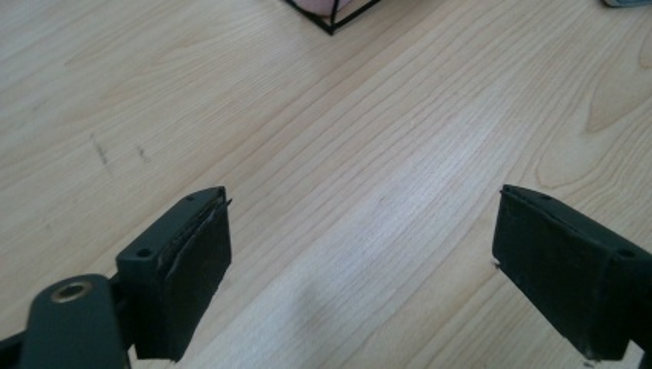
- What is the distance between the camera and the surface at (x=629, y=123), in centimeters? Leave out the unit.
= 16.9
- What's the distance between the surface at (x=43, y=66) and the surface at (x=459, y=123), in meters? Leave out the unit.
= 0.298
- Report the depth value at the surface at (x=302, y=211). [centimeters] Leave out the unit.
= 17.1
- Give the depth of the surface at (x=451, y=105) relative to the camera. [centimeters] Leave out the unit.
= 18.7
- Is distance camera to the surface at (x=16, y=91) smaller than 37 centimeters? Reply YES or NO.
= YES.
